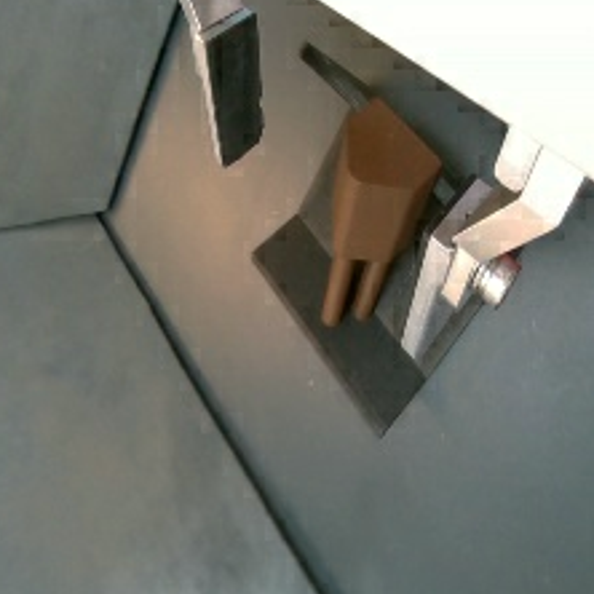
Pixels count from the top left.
Input: Between the surface at (164, 62) and the surface at (485, 485), which is at greater depth?
Output: That would be the surface at (164, 62).
Input: The surface at (327, 453) or the surface at (375, 70): which one is nearer the camera?
Output: The surface at (375, 70) is closer.
Input: how far between the surface at (164, 62) and the surface at (113, 100)
(Unit: centimetres) A rough figure will do.
Output: That's roughly 5 cm.
